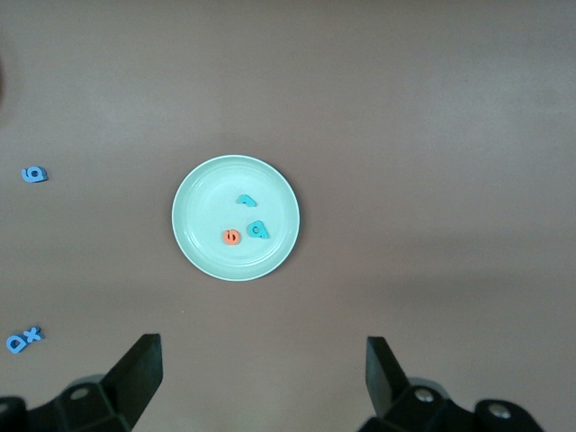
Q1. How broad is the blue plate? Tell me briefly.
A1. The blue plate: about 199mm.

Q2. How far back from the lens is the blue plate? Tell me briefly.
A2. It's about 561mm away.

